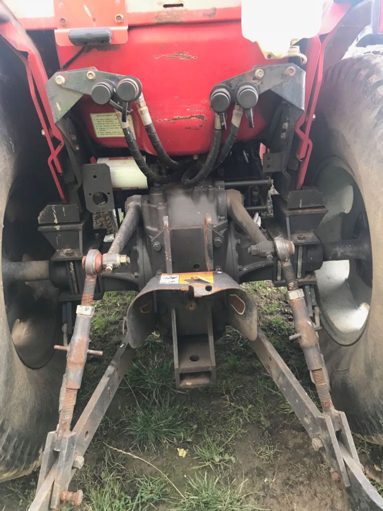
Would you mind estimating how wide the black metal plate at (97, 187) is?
6.8 cm
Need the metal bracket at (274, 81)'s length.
17.2 cm
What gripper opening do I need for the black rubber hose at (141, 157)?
2.0 cm
